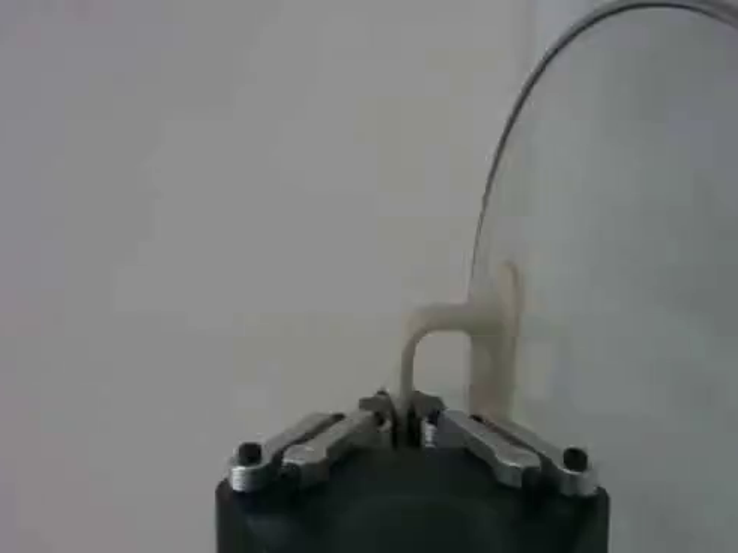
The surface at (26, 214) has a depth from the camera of 18.8 inches.
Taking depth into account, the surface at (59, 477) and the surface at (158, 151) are 13.2 inches apart.
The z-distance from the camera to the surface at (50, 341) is 19.0 inches.
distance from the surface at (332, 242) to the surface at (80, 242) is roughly 9.5 inches
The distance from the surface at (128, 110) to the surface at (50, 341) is 9.3 inches.
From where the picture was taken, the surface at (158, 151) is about 18.5 inches away.
